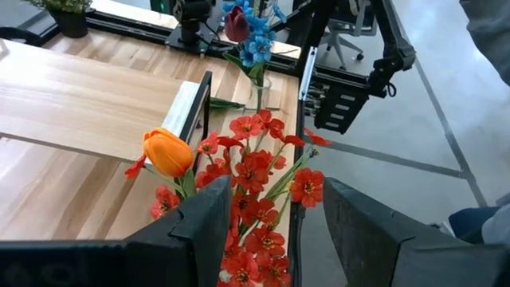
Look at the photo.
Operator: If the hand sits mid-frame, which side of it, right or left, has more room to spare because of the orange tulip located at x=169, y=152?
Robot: right
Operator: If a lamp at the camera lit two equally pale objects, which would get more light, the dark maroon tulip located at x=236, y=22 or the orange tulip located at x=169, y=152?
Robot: the orange tulip
